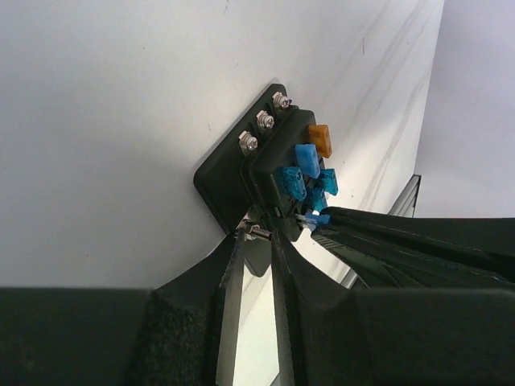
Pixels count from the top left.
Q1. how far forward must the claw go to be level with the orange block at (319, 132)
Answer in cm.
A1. 3.3

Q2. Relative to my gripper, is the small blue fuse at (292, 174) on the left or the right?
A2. right

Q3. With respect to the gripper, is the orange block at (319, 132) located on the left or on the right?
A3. right

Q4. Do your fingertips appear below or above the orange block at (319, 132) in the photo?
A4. below

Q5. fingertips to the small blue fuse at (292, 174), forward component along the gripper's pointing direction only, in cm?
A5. 1.3

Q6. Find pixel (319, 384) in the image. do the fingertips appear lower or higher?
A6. higher

